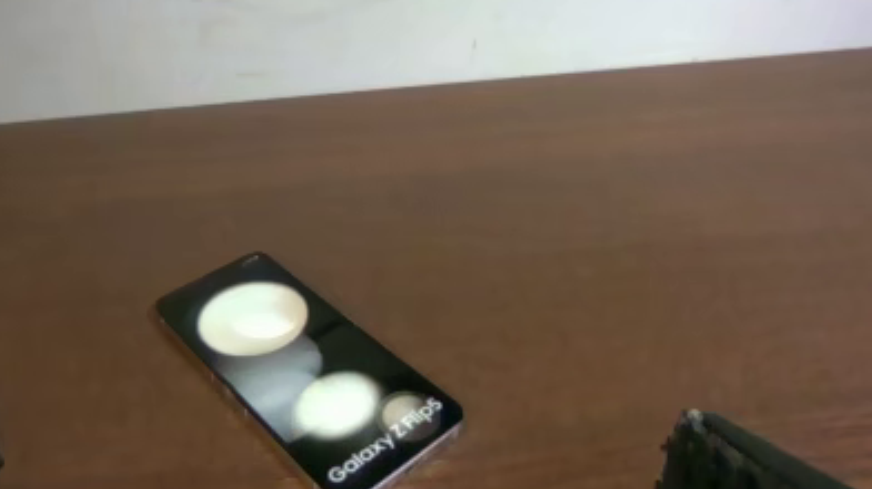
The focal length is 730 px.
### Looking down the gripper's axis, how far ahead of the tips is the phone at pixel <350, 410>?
Close to 169 mm.

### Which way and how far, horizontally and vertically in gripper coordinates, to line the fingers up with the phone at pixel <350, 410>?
Move 3 mm to the right and 151 mm down.

